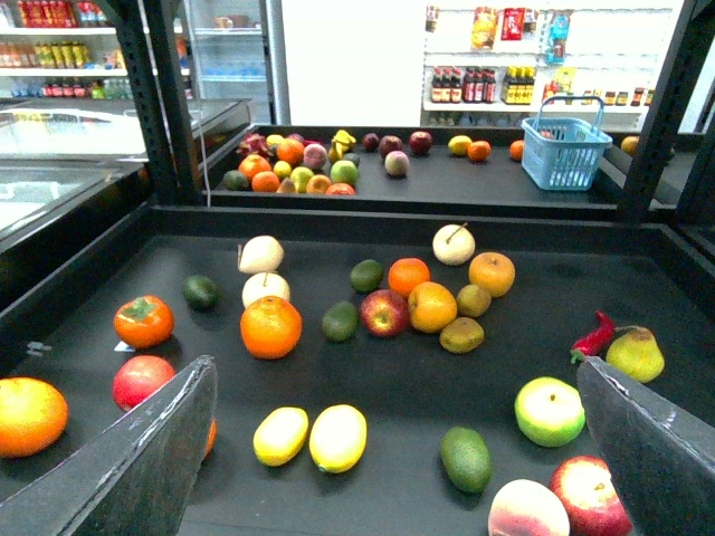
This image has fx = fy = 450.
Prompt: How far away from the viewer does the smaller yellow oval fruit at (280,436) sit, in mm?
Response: 543 millimeters

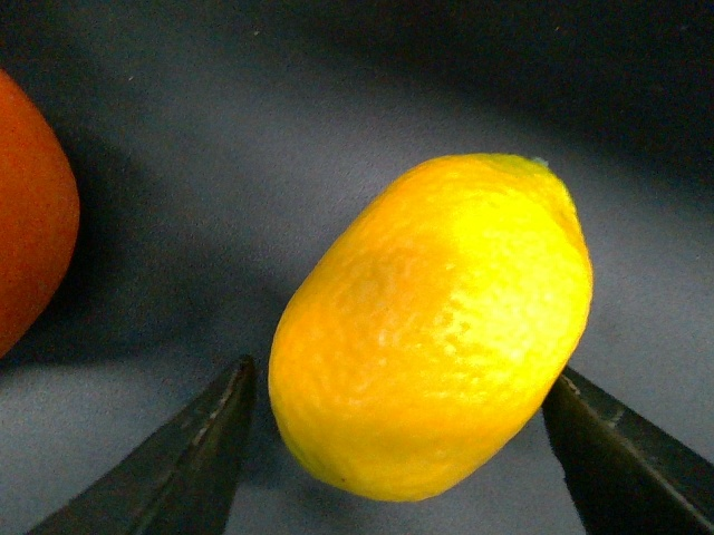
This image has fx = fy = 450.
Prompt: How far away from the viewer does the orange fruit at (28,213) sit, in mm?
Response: 89 millimeters

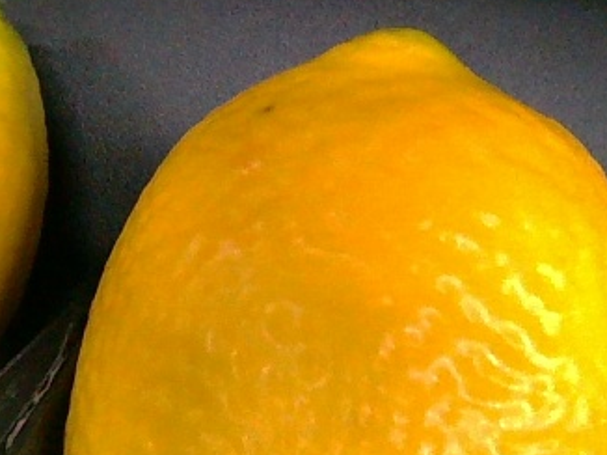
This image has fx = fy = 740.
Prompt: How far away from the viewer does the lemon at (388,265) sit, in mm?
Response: 63 millimeters

